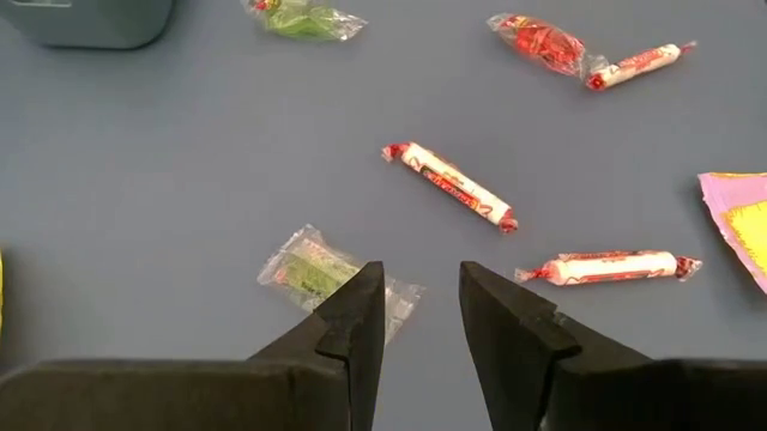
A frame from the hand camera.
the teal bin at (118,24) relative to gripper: left 16.7 centimetres, then up 8.6 centimetres, then forward 15.1 centimetres
